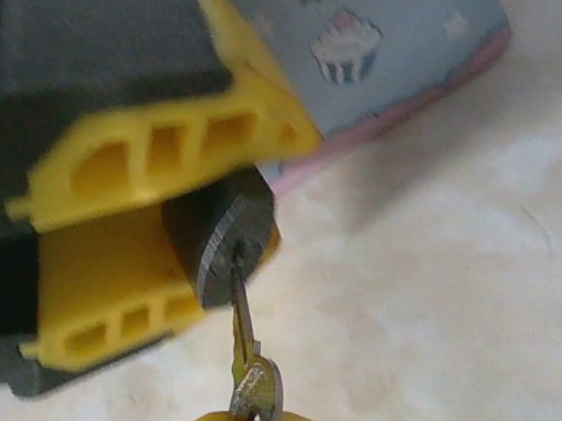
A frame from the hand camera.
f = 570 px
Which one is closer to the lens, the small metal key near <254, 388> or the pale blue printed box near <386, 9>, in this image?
the small metal key
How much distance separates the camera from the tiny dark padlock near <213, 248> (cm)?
approximately 11.1 cm
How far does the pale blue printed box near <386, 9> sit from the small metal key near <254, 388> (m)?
approximately 0.092 m
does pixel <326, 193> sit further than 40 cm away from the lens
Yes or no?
no
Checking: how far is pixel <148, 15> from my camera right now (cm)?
approximately 9.4 cm
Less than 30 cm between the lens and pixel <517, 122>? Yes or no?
yes
